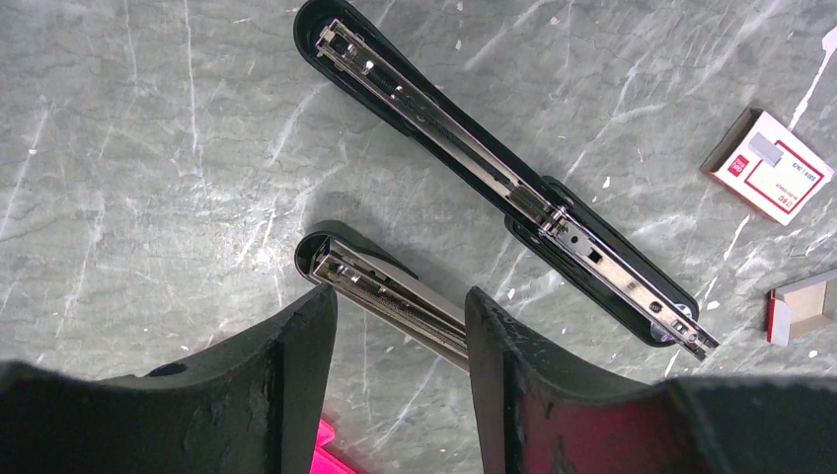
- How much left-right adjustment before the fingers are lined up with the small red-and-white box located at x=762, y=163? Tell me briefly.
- Best guess: 19.5 cm to the right.
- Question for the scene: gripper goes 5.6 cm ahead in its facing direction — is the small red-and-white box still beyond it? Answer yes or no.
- yes
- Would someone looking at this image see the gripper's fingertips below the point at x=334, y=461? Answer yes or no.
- No.
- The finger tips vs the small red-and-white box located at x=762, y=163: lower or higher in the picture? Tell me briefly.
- The finger tips are lower in the picture.
